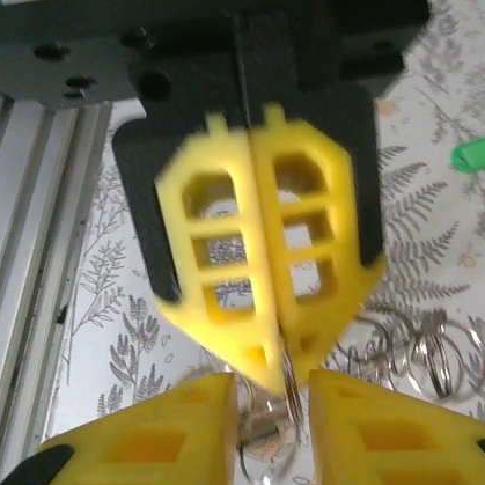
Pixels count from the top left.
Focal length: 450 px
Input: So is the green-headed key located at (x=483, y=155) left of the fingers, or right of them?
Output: right
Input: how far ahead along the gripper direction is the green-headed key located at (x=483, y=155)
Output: 0.234 m
